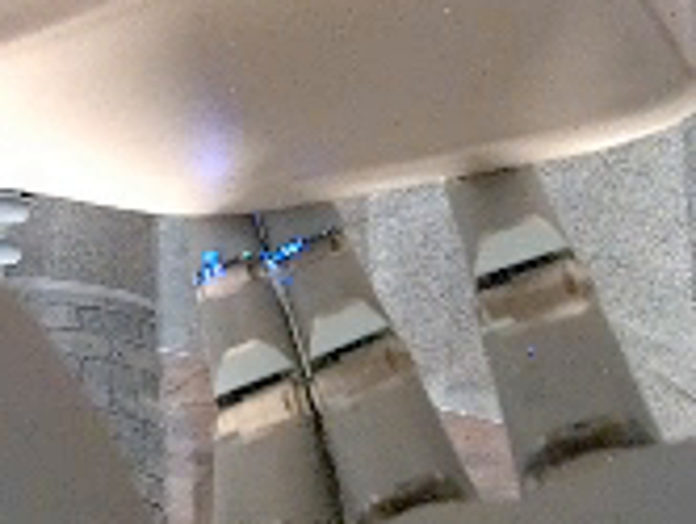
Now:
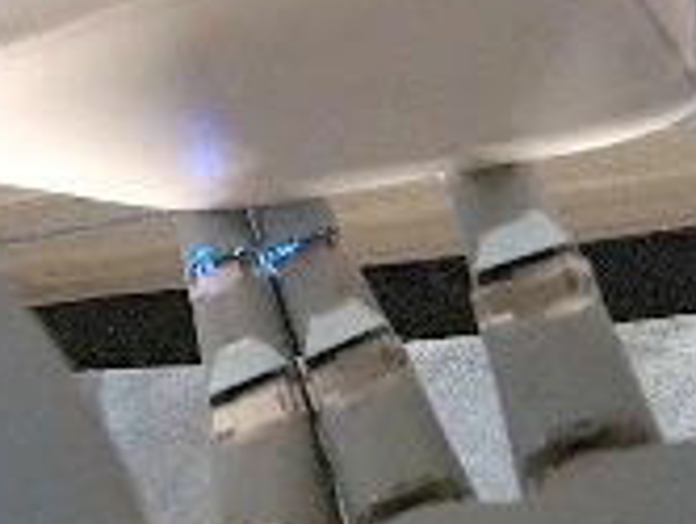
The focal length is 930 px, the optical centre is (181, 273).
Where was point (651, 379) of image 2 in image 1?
out of view
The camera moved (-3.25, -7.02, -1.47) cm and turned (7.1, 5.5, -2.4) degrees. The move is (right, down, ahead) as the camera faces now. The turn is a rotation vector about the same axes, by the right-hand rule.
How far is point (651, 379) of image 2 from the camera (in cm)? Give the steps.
In image 1: out of view, so can't triangulate
Depth ≈ 61.5 cm
